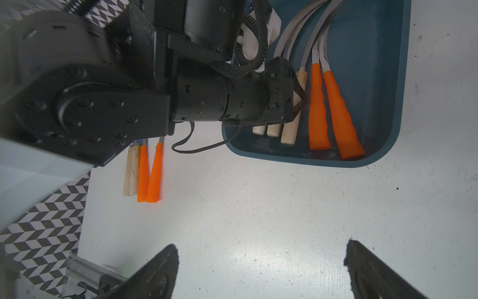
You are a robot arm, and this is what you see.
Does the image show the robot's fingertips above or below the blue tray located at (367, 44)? below
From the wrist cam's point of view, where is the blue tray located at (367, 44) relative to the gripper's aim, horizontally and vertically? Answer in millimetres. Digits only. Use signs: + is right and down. 188, -113
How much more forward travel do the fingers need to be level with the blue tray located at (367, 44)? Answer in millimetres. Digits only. 250
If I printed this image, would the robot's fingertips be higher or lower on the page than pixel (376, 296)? higher
